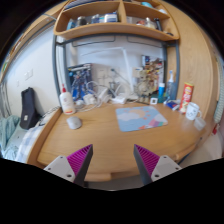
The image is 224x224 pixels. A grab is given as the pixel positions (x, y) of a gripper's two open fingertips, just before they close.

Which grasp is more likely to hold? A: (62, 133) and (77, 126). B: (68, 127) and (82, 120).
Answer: B

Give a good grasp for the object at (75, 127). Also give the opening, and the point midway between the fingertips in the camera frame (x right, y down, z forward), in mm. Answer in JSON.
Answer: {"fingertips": [[67, 125], [82, 123]], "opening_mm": 86, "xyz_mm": [-197, 65, 423]}

